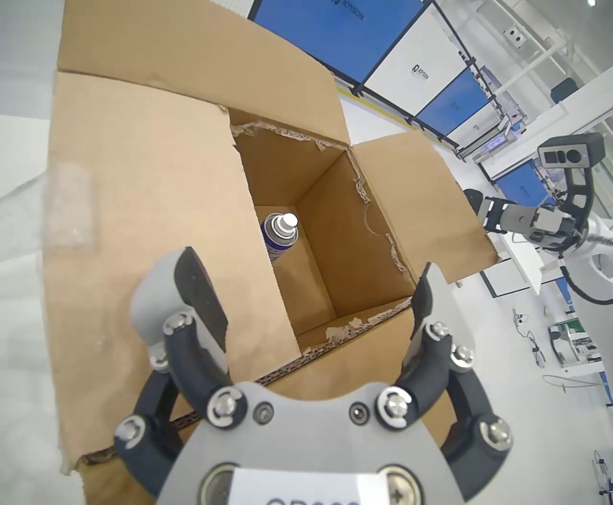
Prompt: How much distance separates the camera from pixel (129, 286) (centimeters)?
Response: 11.6

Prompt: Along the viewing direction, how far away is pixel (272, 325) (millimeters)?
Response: 151

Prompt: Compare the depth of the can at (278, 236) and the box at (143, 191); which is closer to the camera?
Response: box

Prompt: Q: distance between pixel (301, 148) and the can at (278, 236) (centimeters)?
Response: 12.1

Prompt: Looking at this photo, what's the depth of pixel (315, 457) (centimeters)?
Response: 5.3

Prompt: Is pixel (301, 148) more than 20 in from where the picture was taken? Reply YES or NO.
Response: NO

